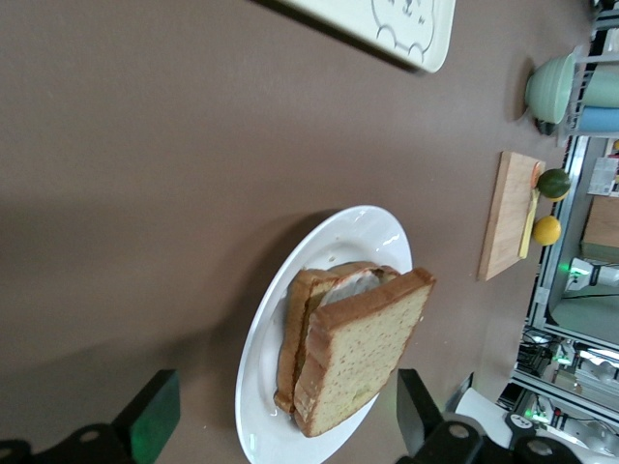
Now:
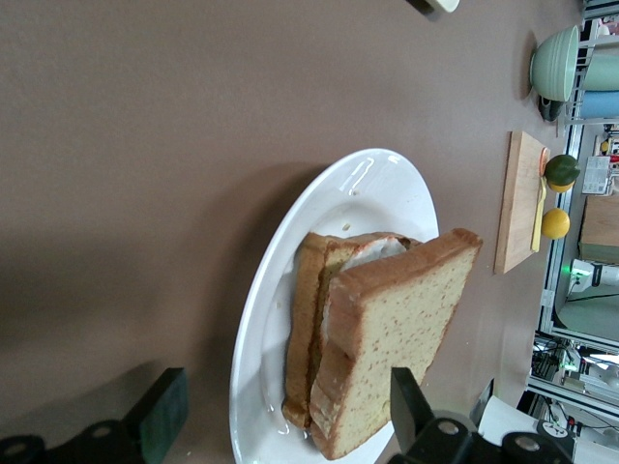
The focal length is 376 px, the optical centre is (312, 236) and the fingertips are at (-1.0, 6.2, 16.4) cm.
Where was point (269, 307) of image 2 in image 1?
[267, 325]
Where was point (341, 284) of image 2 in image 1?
[317, 319]
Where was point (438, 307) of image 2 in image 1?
[397, 329]
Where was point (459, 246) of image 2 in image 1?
[415, 286]
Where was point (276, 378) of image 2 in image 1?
[270, 375]
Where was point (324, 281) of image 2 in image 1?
[309, 307]
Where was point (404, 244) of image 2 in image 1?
[378, 274]
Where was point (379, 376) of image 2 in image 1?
[347, 379]
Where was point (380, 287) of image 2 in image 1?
[345, 322]
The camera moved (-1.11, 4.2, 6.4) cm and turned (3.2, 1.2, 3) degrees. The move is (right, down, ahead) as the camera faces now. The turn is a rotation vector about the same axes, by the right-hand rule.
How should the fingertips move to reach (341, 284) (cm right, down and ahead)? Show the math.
Match in image 1: (317, 319)
Lens distortion: small
Corrected for the turn = (317, 319) rotated by (-3.2, -1.2, -3) degrees = (314, 341)
Disparity in y = 341 − 284 = 57 px
Pixels from centre = 341 − 236 = 105 px
Depth = (focal length × move down − pixels from centre × move ahead) ÷ disparity = (376 × 4.2 − 105 × 6.4) ÷ 57 = (1579.2 − 672) ÷ 57 = 907.2 ÷ 57 = 15.9 cm
Right of the camera = (x − centre x) × depth ÷ focal length = (341 − 312) × 15.9 ÷ 376 = 1.2 cm
Down from the camera = (y − centre y) × depth ÷ focal length = (284 − 236) × 15.9 ÷ 376 = 2.0 cm
From the fingertips = (right, down, depth) − fingertips = (1.2, 2.0, 15.9) − (-1.0, 6.2, 16.4) = (2.2, -4.2, -0.5) cm
If I closed now, would that point be between the fingertips? no
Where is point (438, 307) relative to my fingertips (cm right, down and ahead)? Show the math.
Match in image 1: (397, 329)
Lens distortion: small
Corrected for the turn = (397, 329) rotated by (-3.2, -1.2, -3) degrees = (395, 347)
Disparity in x = 395 − 438 = -43 px
Pixels from centre = 395 − 312 = 83 px
Depth = (focal length × move right − pixels from centre × move ahead) ÷ disparity = (376 × (-1.11) − 83 × 6.4) ÷ (-43) = (-417.36 − 531.2) ÷ (-43) = -948.56 ÷ (-43) = 22.1 cm
Right of the camera = (x − centre x) × depth ÷ focal length = (438 − 312) × 22.1 ÷ 376 = 7.4 cm
Down from the camera = (y − centre y) × depth ÷ focal length = (307 − 236) × 22.1 ÷ 376 = 4.2 cm
From the fingertips = (right, down, depth) − fingertips = (7.4, 4.2, 22.1) − (-1.0, 6.2, 16.4) = (8.4, -2.0, 5.7) cm
If I closed now, would that point be between the fingertips? no
